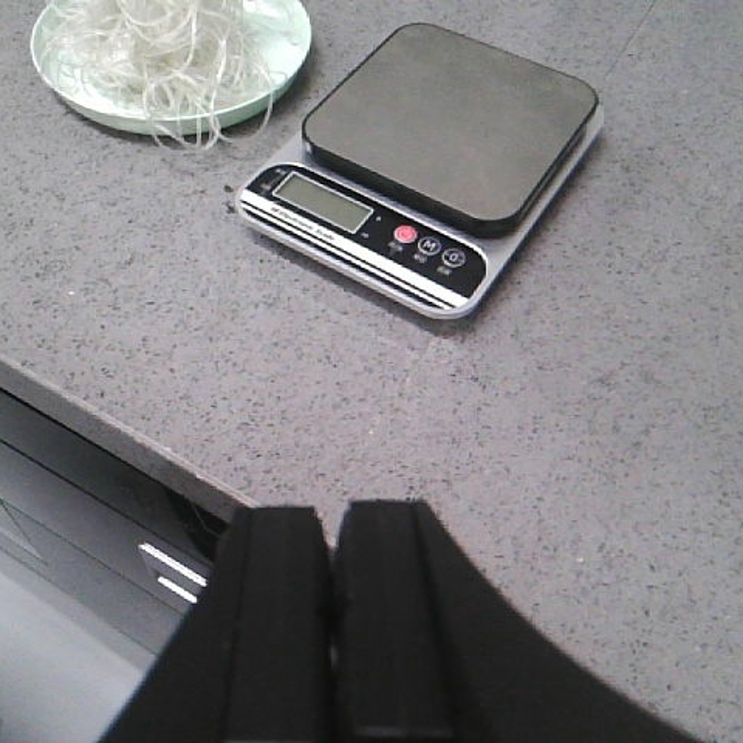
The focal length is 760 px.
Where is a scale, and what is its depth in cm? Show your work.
Location: (414, 181)
Opposite edges: (331, 93), (527, 231)
Apparent size = sqrt((527 - 331)^2 + (231 - 93)^2) = 240 px
True size: about 14.1 cm
Distance from the camera = focal length * true size / apparent size = 760 * 14.1 / 240 = 44.6 cm
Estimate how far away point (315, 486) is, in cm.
34.4
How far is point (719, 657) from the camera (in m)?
0.306
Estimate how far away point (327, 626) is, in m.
0.085
